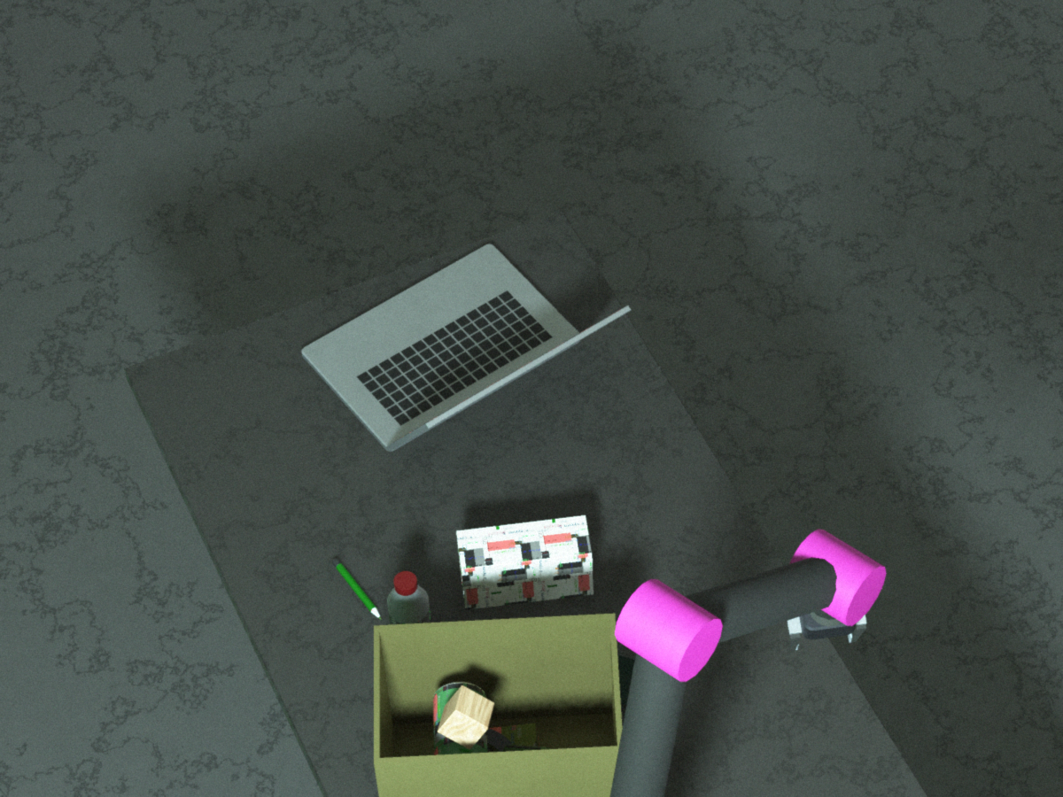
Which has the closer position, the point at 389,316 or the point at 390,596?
the point at 390,596

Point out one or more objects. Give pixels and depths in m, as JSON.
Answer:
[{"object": "laptop", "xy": [442, 346], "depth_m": 4.237}, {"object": "box", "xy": [525, 562], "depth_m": 3.897}]

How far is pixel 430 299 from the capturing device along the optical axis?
4295mm

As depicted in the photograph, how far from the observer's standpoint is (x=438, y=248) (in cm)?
537.8

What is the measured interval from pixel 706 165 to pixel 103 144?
3.714 feet

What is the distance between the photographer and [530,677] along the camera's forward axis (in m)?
3.78

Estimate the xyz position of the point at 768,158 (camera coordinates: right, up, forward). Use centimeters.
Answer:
(43.8, 44.3, 548.4)

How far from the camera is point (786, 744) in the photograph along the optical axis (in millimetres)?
3814

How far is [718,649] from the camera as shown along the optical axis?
3909mm

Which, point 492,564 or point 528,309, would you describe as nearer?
point 492,564

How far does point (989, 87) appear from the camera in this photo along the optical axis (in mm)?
5576

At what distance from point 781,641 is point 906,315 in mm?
1439

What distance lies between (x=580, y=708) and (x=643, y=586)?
736mm

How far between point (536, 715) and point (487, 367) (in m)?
0.58

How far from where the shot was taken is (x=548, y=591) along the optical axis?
395.5cm

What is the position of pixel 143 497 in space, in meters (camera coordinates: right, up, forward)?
(-0.661, -0.168, 5.049)

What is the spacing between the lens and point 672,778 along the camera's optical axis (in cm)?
378.8
